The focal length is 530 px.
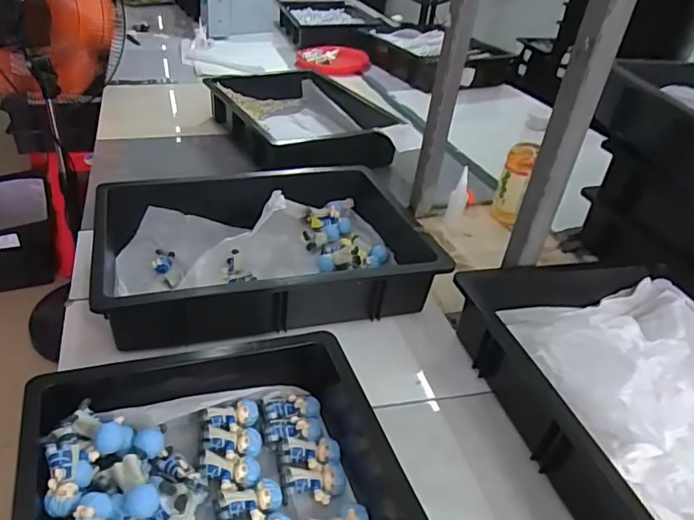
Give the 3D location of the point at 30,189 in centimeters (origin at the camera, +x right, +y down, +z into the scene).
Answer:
(-124.2, -27.7, 191.6)

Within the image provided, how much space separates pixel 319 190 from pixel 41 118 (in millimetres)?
1086

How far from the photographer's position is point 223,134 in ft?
4.122

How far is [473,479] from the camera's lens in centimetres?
57.4

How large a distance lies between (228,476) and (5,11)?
4.022ft

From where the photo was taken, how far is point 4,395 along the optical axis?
1.548m

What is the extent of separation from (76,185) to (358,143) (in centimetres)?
118.5

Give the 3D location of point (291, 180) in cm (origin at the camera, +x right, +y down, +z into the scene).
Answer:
(-9.6, -13.3, 88.6)

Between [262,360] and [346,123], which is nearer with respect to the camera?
[262,360]

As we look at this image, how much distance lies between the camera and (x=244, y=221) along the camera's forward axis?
34.15 inches

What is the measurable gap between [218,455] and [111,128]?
1252 mm

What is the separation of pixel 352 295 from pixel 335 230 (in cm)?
22.0

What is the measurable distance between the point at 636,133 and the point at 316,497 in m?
0.692

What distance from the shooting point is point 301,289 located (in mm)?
629

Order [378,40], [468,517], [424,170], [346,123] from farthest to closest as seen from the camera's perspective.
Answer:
[378,40] → [346,123] → [424,170] → [468,517]

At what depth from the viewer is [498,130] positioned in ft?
5.345

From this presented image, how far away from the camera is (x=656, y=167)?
830 mm

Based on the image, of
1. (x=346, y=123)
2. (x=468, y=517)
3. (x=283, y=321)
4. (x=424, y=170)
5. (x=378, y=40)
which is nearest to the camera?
(x=468, y=517)

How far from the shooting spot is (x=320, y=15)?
207.4 centimetres

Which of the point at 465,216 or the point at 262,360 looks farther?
the point at 465,216

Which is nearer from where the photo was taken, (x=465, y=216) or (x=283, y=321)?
(x=283, y=321)

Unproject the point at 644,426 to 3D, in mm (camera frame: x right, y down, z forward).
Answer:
(229, 131, 466)

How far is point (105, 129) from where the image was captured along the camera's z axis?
4.788 ft
